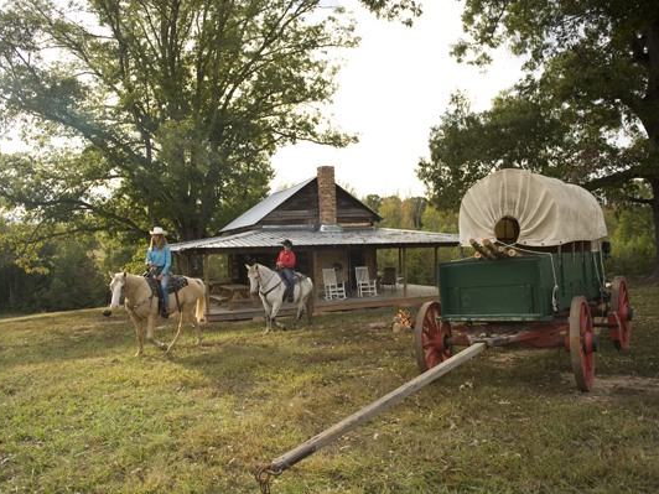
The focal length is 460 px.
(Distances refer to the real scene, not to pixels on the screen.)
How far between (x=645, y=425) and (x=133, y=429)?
5.26m

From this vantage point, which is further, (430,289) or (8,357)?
(430,289)

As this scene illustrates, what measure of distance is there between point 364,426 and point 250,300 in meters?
13.6

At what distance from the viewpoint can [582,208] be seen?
689cm

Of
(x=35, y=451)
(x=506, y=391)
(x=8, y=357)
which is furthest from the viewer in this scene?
(x=8, y=357)

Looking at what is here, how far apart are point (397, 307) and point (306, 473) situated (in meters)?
13.1

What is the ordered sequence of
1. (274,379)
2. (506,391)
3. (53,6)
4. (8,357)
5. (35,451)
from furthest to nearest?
(53,6), (8,357), (274,379), (506,391), (35,451)

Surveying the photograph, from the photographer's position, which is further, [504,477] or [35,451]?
[35,451]

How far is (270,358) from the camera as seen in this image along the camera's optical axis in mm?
8403

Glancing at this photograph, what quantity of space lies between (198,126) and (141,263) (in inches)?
371

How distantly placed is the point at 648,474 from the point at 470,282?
9.65ft

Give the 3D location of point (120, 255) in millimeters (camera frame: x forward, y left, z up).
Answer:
(44951, 20677, -859)

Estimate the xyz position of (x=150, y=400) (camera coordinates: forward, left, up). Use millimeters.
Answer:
(6116, 2409, -2066)

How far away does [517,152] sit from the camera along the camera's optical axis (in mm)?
20689

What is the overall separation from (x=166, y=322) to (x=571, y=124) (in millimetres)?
17506

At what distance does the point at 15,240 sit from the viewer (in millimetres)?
21873

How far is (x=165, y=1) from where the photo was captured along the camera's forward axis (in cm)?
2159

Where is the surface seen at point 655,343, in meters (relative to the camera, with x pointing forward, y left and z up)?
(7.95, -5.53, -1.64)

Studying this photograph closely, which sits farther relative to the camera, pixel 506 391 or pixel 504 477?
pixel 506 391

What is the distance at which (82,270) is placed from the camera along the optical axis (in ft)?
152

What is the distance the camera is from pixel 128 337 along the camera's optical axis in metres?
13.0

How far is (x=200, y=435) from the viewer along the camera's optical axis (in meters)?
4.79

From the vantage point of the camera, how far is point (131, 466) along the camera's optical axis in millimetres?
4205
